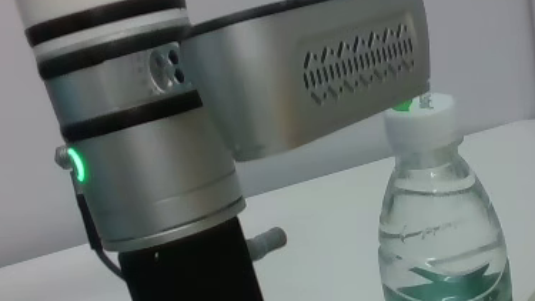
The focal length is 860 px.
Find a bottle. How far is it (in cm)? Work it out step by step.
Position in the image: (442, 257)
Edges: (384, 291), (508, 271)
Size in pixels = sqrt((508 - 384)^2 + (291 - 271)^2) = 126 px
True size: about 5.6 cm
Depth = focal length * true size / size in pixels = 860 * 5.6 / 126 = 38.2 cm
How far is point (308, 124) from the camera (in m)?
0.274
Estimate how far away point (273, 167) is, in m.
0.852
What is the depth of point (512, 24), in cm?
84.1
